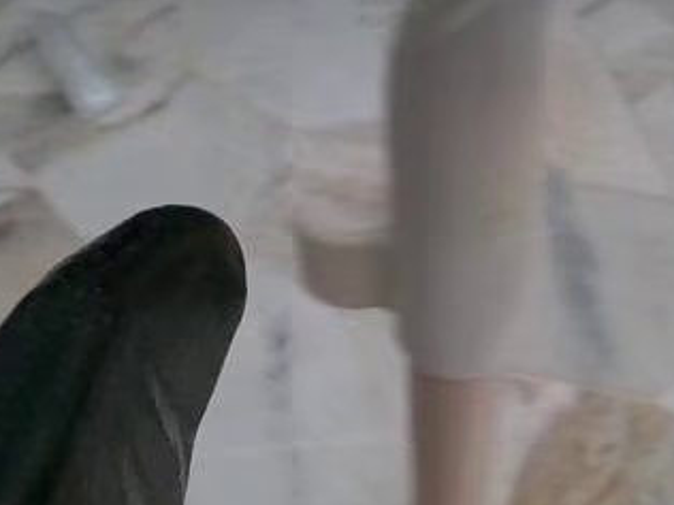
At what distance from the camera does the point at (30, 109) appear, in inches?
46.3 in
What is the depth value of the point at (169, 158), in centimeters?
111.0 cm
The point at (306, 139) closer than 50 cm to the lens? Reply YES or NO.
NO
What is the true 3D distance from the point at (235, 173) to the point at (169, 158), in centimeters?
8.8 cm
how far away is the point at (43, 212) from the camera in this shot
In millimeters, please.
1060 mm
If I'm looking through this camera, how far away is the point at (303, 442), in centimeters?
86.1 cm
